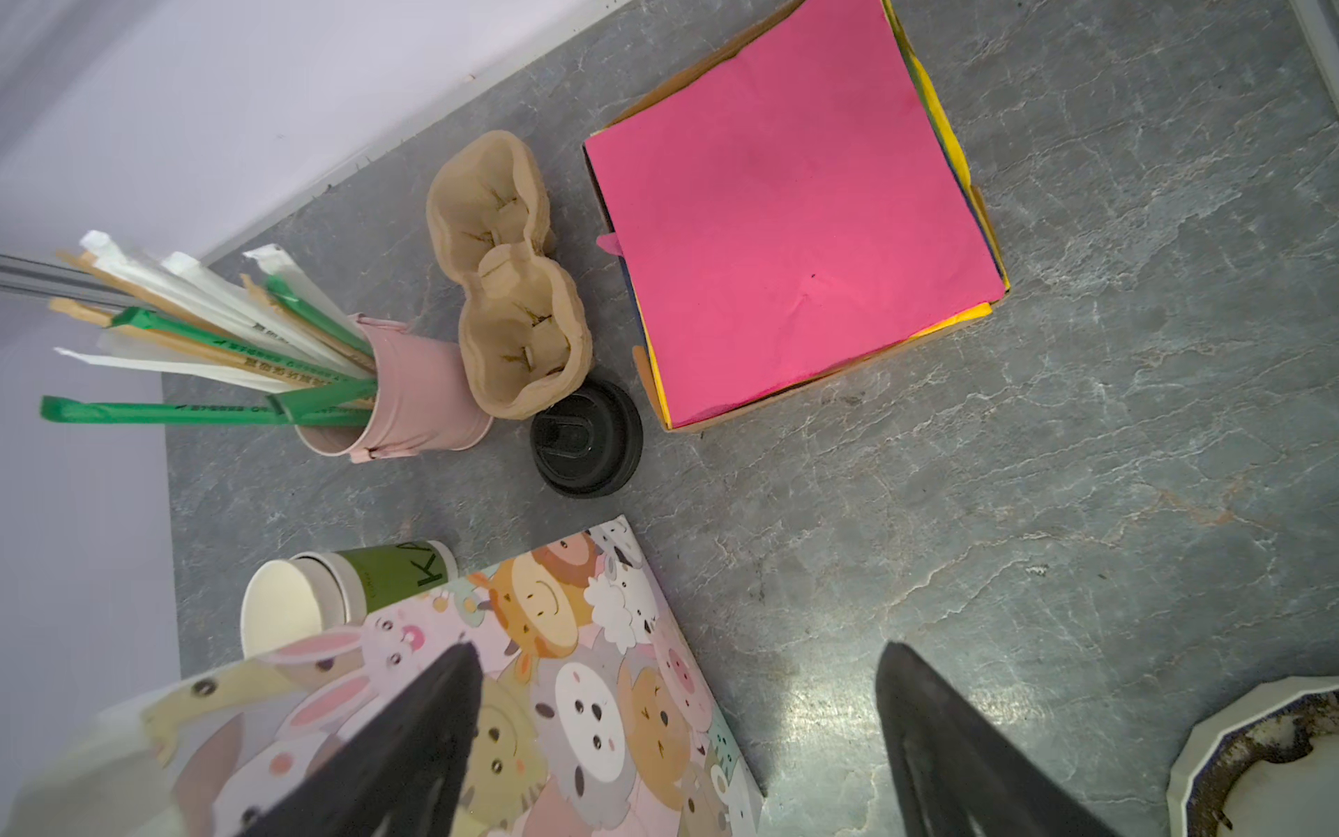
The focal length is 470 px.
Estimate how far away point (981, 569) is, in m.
0.287
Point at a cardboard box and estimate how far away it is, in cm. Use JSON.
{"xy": [681, 79], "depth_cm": 30.9}
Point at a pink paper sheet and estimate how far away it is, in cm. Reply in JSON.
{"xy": [802, 239], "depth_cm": 28.5}
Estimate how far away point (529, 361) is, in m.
0.389
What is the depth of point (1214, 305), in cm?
25.5
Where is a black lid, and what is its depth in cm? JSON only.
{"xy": [588, 431], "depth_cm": 35.5}
